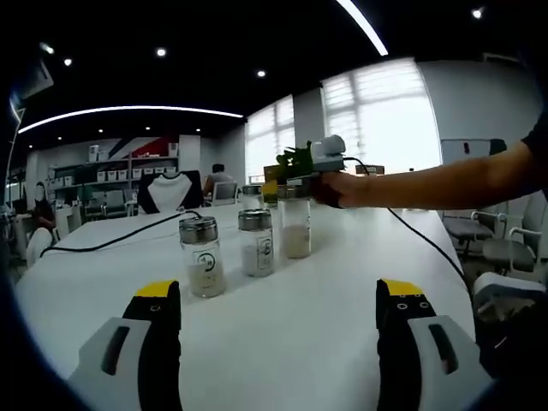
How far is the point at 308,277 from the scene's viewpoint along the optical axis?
0.736 ft

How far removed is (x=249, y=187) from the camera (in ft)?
1.448

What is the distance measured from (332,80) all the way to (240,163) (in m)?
3.034

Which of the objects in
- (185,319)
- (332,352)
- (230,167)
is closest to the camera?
(332,352)

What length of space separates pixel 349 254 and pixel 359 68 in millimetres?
3001

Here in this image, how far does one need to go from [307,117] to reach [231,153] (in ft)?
8.683

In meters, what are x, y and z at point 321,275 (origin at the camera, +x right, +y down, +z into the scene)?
(0.057, 0.097, 0.228)

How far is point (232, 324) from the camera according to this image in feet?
0.442

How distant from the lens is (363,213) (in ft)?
2.274

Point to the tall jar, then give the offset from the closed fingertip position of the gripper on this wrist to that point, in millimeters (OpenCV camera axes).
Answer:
(295,227), offset (28, -14, 159)

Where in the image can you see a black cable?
(111, 242)

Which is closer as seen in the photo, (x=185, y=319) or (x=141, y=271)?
(x=185, y=319)

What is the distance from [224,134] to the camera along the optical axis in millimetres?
4985

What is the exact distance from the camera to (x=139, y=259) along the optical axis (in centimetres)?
25.1

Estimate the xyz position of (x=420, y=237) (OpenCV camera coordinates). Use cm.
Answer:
(32.9, 7.8, 31.9)

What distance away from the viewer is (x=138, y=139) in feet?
11.712

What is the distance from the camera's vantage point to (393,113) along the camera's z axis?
6.002 feet

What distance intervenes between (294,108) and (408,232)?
127.95 inches

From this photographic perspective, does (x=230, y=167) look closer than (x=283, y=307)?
No
